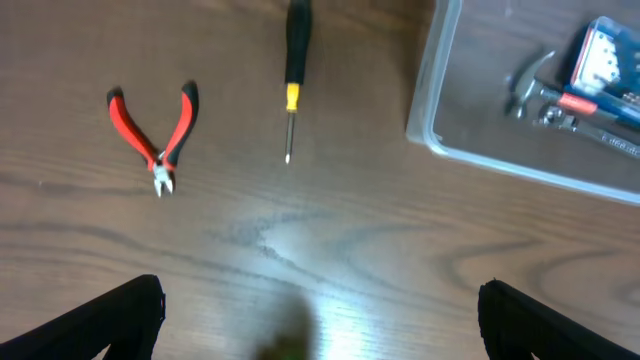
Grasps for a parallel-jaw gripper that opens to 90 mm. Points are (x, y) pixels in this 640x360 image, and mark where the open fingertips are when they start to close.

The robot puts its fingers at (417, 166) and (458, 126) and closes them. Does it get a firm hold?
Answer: Yes

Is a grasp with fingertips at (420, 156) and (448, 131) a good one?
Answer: Yes

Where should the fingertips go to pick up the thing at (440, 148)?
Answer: [[418, 154], [448, 131]]

